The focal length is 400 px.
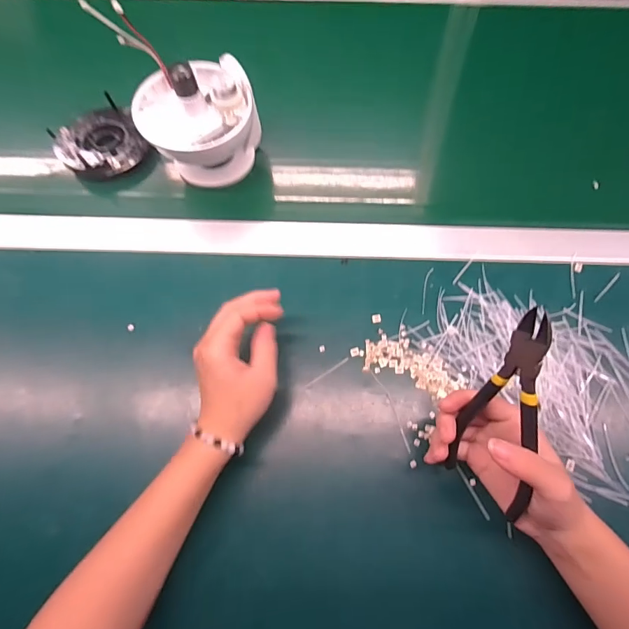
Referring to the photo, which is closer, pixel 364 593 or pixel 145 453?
pixel 364 593

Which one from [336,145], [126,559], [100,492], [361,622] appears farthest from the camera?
[336,145]

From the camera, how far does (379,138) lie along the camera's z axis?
1.03 metres

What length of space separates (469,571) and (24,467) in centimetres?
38.1

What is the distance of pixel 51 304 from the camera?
1.379 ft

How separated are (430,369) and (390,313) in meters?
0.07

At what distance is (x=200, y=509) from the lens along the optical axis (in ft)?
1.06

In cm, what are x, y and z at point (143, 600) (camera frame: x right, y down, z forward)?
(-11.6, 19.6, 29.7)

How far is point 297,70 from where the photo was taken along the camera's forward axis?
3.222ft

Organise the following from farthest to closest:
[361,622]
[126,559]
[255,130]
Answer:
[255,130] → [361,622] → [126,559]

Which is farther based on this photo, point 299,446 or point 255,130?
point 255,130

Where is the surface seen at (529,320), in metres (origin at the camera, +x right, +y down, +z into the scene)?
(0.127, 0.003, 0.224)

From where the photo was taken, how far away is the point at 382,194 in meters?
0.46

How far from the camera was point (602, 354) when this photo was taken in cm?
36.2

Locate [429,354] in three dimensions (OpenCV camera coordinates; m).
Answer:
(0.112, 0.037, 0.375)

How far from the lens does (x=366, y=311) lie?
15.75 inches

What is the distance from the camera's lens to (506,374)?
24.2 centimetres

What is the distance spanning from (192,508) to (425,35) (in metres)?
0.98

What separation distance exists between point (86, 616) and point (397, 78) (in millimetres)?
1061

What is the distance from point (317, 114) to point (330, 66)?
0.379 feet

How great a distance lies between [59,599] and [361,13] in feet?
3.55

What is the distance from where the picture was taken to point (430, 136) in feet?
2.88
